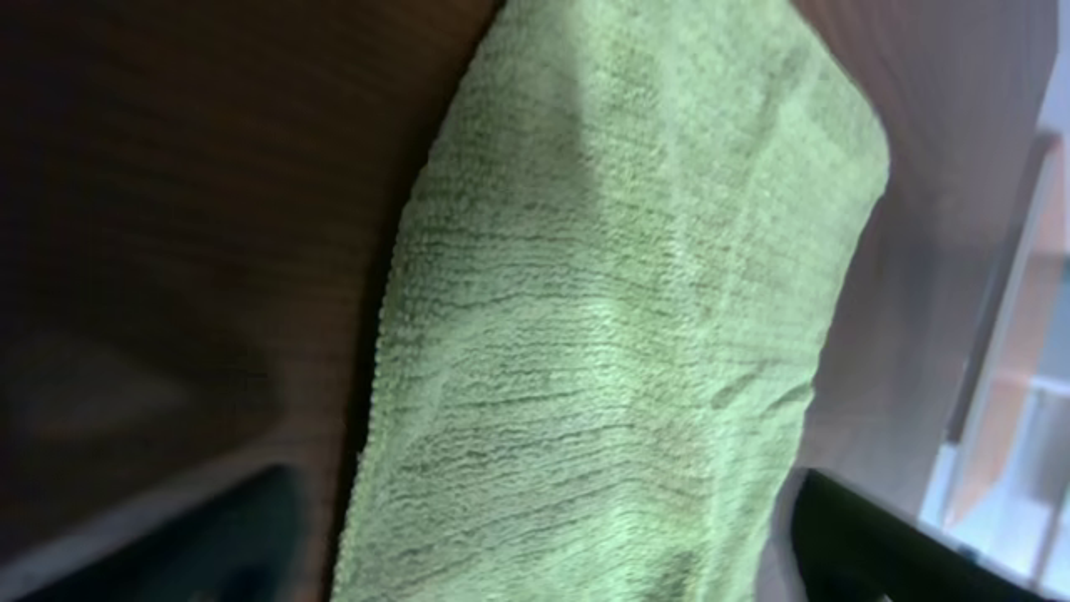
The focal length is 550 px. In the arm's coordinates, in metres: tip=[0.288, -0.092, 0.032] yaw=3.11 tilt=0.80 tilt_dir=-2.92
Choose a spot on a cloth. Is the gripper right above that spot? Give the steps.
Cloth: pixel (647, 189)
Going straight down, the gripper lands at: (409, 416)
Offset right in the image ~ 0.080 m
Offset up in the image ~ 0.048 m
Image right, in the arm's axes = (cos(yaw), sin(yaw)) = (cos(3.11), sin(3.11)) = (-1.000, 0.032)
Image up, in the arm's axes = (-sin(yaw), cos(yaw)) = (-0.032, -1.000)
Move = offset right * image right + offset up * image up = 0.080 * (-1.000, 0.032) + 0.048 * (-0.032, -1.000) = (-0.082, -0.045) m
New position = tip + move = (0.288, -0.092) + (-0.082, -0.045) = (0.206, -0.137) m
Distance to move = sqrt((-0.082)**2 + (-0.045)**2) = 0.094 m
Lined up (within 0.02 m)? 0.094 >= 0.02, so no
